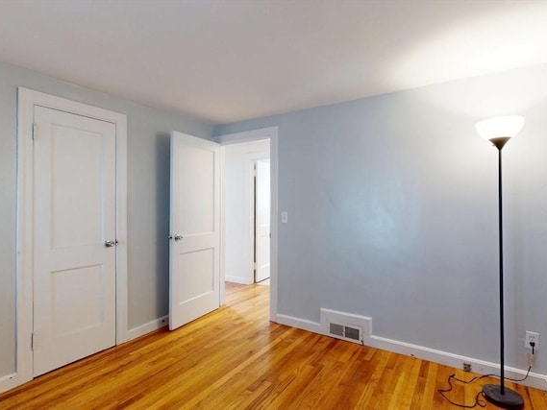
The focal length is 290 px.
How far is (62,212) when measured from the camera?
2.31 meters

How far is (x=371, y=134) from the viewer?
267cm

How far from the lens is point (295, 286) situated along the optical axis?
3089 millimetres

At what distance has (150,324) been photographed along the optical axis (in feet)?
9.75

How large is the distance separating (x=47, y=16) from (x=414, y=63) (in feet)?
7.32

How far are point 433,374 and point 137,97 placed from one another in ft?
11.0

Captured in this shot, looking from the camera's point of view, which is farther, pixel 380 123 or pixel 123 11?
pixel 380 123

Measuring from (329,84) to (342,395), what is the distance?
7.52 feet

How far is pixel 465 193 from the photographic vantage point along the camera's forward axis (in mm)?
2273

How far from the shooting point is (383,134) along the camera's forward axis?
2618 mm

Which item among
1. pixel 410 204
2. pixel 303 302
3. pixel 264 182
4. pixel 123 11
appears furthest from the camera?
pixel 264 182

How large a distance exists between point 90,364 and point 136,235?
1.11 meters

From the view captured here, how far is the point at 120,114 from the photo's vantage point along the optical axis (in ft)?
8.85

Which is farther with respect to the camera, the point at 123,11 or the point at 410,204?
the point at 410,204

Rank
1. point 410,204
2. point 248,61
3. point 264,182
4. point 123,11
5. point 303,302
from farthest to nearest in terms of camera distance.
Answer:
point 264,182 → point 303,302 → point 410,204 → point 248,61 → point 123,11

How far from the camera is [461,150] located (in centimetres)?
229

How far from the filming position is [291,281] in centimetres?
311

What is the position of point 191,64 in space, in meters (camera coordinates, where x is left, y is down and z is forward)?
(0.57, -0.98, 2.06)

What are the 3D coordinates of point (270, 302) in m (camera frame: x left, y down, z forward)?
(0.03, 1.08, 3.24)

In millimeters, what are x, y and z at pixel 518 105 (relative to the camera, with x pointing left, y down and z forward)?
(-1753, -716, 2114)

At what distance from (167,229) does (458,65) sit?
297 centimetres

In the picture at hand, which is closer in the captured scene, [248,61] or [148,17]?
[148,17]

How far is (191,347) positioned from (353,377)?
55.1 inches
